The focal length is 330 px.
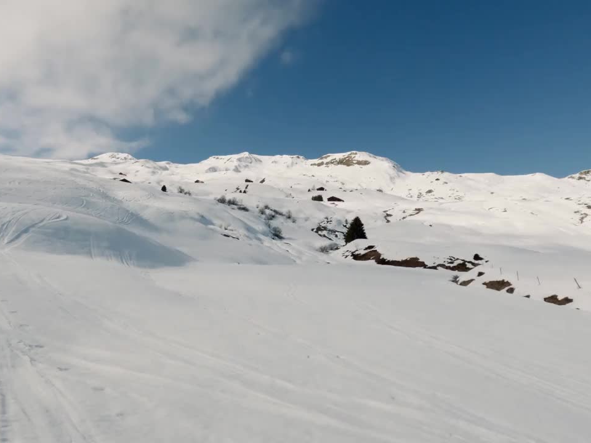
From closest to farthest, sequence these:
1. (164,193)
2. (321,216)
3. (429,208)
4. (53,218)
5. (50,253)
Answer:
1. (50,253)
2. (53,218)
3. (164,193)
4. (321,216)
5. (429,208)

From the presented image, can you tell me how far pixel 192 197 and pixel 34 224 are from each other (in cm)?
3219

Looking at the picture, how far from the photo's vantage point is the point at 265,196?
75329mm

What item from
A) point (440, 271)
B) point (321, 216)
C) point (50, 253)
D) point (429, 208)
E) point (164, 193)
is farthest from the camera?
point (429, 208)

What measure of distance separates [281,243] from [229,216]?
8.21 metres

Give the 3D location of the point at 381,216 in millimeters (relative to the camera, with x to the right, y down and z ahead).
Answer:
(18491, -1125, 71629)

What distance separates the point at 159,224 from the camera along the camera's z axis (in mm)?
30675

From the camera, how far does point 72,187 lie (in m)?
32.2

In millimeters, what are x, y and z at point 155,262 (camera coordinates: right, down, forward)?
(-7859, 2287, 17715)

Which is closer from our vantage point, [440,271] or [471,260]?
[440,271]

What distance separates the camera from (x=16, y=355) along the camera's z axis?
496 cm

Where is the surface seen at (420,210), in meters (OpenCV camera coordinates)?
(28.22, -2.58, 75.70)

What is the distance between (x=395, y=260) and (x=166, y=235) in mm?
20958

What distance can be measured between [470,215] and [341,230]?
87.5 feet

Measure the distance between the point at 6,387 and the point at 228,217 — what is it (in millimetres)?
38321

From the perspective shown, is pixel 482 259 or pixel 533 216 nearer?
pixel 482 259

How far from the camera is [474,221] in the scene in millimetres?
61906

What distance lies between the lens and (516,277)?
15.9m

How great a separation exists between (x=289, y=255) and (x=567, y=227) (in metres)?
54.0

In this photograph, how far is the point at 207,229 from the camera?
31.9 meters

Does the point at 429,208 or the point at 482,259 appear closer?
the point at 482,259

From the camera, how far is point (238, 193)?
7218 centimetres

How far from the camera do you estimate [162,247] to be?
19.9 metres
